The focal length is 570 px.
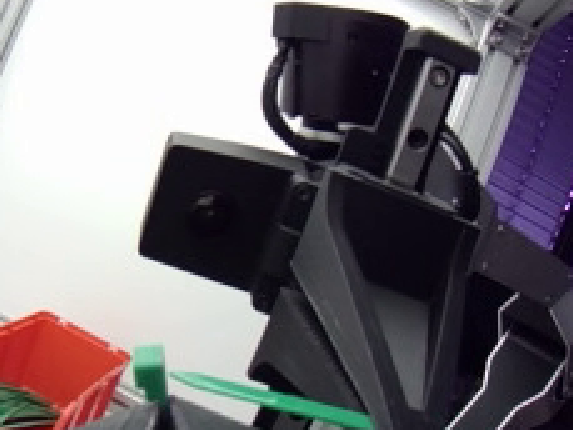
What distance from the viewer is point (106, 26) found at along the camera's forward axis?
2.677 ft

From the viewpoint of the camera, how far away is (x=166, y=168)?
18.5 cm

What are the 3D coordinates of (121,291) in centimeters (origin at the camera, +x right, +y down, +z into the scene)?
(-24.7, 11.5, 82.1)

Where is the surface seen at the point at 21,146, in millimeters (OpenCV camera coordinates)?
(-416, -116, 827)

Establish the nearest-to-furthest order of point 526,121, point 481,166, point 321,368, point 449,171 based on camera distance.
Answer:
point 321,368 < point 449,171 < point 481,166 < point 526,121

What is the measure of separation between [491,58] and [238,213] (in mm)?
676

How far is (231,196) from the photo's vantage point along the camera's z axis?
190 millimetres

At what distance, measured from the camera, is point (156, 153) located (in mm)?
815

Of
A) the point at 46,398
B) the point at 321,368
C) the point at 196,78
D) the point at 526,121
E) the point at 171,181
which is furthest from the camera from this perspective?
the point at 526,121

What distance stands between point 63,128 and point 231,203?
72.0cm

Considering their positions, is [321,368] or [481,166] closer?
[321,368]

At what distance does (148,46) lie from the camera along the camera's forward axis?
813 millimetres

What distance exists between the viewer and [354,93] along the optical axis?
0.787 feet

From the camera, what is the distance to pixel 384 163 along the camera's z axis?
0.172 metres

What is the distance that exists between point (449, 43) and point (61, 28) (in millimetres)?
814

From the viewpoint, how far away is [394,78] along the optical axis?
17.1 cm

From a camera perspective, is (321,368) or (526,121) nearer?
(321,368)

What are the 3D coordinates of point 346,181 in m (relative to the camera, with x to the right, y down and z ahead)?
(0.017, -0.009, 0.155)

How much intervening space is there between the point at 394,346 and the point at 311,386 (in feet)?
0.074

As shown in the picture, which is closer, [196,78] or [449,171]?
[449,171]

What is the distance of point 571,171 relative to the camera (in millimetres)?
2538

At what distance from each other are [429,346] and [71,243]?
783 mm

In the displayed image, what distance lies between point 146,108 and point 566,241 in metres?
2.222
